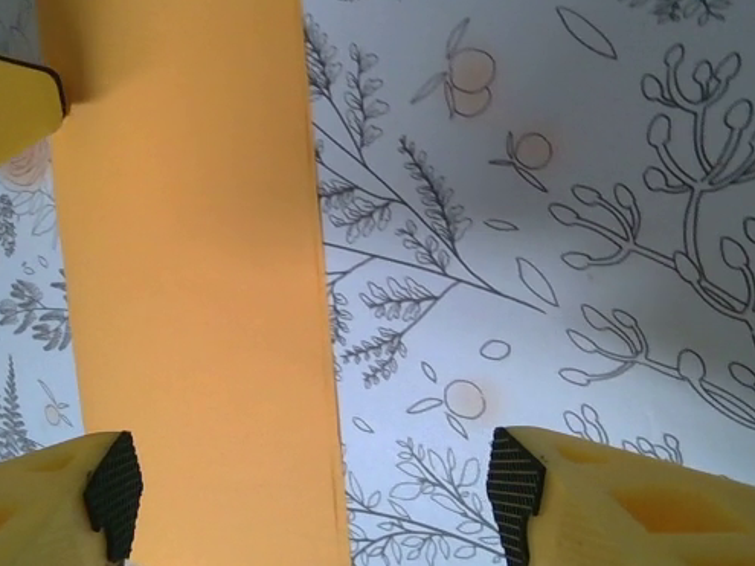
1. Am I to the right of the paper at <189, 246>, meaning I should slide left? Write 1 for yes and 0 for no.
1
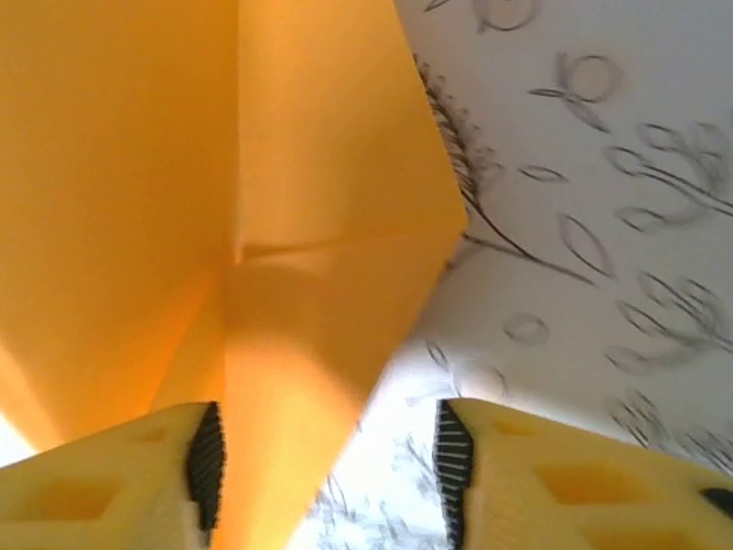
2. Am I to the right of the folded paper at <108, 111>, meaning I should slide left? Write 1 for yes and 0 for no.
1
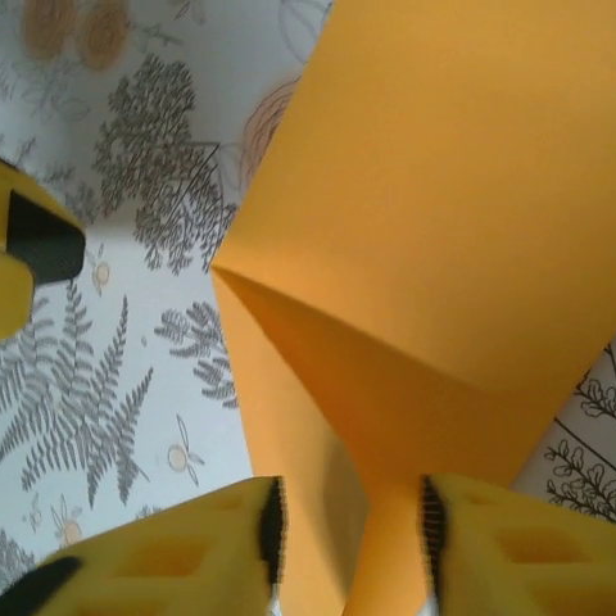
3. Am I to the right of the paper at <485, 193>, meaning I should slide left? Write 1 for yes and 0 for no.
0
